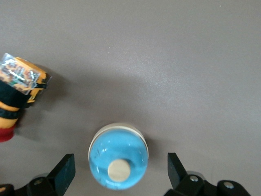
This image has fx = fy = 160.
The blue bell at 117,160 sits 2.8 cm from the gripper's fingertips.
